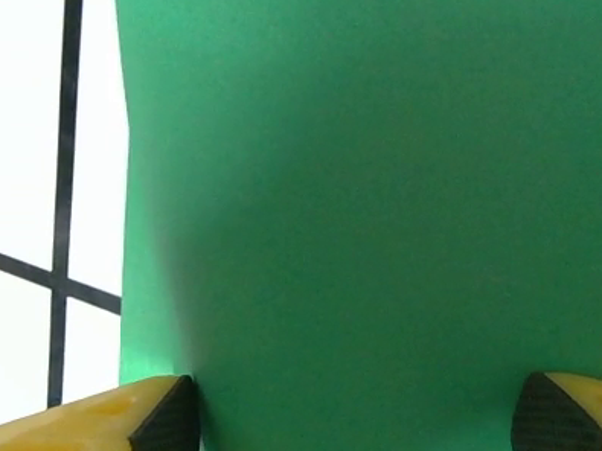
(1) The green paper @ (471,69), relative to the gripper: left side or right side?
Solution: right
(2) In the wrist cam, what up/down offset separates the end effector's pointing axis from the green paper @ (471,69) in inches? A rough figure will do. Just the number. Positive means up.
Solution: 2
